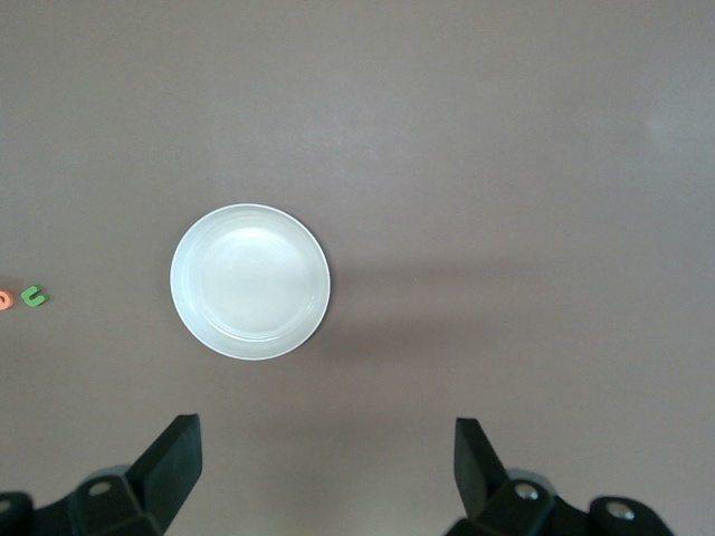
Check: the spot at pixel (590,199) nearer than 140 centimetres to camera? Yes.
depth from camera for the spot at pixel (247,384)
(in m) About 0.583 metres.
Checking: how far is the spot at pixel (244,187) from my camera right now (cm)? About 54.2 centimetres.
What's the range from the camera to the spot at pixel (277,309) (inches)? About 22.1 inches.
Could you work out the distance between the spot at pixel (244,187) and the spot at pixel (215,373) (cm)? About 25.2 centimetres.
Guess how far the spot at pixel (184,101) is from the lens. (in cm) About 52.5 centimetres.
